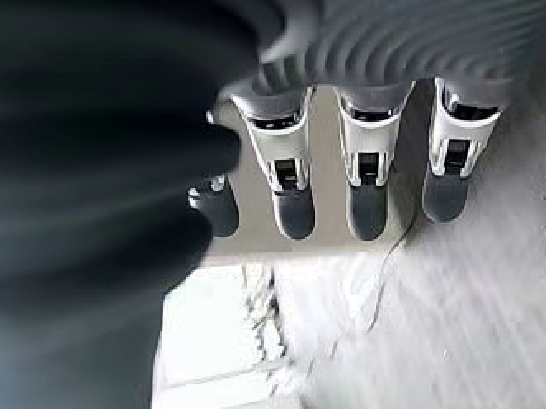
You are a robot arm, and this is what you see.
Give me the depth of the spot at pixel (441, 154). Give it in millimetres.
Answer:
158 millimetres or so.
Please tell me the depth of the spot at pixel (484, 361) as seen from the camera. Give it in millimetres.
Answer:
1215 millimetres from the camera.
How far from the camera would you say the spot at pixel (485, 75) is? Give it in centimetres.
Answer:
The depth is 10.4 centimetres.
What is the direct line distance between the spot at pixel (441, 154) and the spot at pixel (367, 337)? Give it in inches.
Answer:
Looks like 73.7 inches.
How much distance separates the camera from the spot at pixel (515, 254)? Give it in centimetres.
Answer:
About 110.5 centimetres.
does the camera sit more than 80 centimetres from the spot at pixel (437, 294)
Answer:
yes
